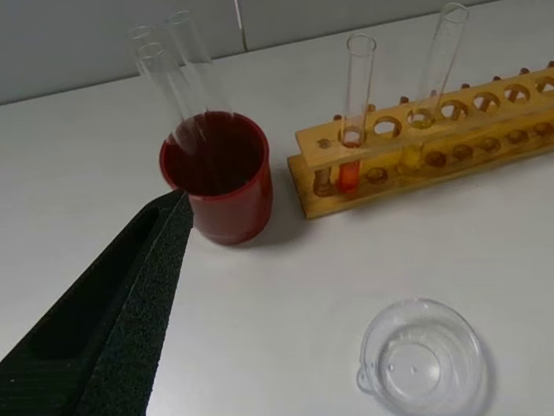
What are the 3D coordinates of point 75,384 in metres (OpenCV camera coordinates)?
(-0.028, 0.025, 0.074)

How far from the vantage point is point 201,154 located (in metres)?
0.428

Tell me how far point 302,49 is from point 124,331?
51.3cm

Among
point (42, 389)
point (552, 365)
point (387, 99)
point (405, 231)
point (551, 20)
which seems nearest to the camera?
point (42, 389)

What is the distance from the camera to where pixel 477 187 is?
0.458 m

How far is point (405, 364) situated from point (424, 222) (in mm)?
128

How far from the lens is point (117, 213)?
482 millimetres

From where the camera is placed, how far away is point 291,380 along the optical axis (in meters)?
0.395

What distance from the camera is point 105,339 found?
3.23 inches

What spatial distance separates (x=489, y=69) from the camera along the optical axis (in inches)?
20.68

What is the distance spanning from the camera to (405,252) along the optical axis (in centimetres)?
43.5

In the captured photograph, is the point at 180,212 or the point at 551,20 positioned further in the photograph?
the point at 551,20

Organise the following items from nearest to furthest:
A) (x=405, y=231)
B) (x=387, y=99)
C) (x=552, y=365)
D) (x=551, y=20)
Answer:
(x=552, y=365) → (x=405, y=231) → (x=387, y=99) → (x=551, y=20)

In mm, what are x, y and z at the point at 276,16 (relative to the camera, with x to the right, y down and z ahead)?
(1, -197, 533)

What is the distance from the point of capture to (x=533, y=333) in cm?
39.1

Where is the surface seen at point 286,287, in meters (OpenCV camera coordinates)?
(0.009, 0.067, 0.430)

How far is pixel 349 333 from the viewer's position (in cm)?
40.7

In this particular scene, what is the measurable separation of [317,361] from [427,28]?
15.28 inches

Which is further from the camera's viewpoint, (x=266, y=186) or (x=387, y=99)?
(x=387, y=99)

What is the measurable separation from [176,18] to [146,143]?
12.2 centimetres

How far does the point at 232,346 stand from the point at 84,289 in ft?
1.096

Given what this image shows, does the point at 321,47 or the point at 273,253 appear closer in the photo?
the point at 273,253

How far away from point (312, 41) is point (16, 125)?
313 mm
